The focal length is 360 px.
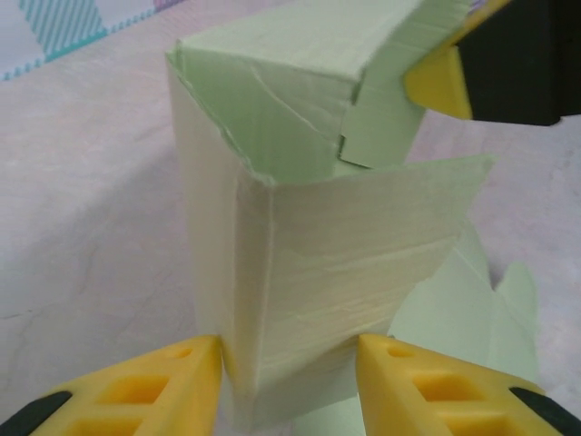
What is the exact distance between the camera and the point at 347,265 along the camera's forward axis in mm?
72

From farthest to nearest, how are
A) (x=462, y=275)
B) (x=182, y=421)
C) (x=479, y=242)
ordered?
(x=479, y=242), (x=462, y=275), (x=182, y=421)

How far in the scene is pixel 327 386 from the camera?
10.6 cm

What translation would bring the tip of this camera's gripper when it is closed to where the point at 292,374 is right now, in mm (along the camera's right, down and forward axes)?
(1, 5, 0)

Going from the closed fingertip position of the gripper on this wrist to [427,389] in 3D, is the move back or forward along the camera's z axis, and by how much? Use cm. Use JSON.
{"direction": "back", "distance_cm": 2.1}

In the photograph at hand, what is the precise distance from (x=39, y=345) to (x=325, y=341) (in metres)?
0.223

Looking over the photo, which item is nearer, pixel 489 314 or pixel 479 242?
pixel 489 314

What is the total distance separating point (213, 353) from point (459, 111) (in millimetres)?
152

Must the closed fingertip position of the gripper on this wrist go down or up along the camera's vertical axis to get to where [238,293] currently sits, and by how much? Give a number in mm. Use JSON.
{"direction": "up", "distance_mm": 20}

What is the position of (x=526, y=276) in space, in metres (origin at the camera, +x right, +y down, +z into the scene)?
(0.179, 0.043, 0.262)

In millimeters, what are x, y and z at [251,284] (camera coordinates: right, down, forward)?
(-6, 13, 68)

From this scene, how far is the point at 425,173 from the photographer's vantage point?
0.209ft

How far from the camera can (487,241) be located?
0.950 feet

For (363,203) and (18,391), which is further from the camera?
(18,391)

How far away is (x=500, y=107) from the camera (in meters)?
0.157

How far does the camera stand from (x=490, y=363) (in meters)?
0.227

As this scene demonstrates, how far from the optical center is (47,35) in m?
0.426

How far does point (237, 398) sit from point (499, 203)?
304 mm

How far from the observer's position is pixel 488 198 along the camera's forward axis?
317mm

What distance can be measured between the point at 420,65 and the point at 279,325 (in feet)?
0.495

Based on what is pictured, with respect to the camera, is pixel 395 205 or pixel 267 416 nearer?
pixel 395 205

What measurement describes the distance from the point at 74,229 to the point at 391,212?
0.282m

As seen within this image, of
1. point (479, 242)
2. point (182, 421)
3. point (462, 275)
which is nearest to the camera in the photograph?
point (182, 421)

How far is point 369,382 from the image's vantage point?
0.081m

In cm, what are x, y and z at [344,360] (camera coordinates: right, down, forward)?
(1.6, 3.9, 9.8)

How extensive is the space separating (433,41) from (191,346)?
0.171 meters

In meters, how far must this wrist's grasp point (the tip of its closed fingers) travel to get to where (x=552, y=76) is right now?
0.151
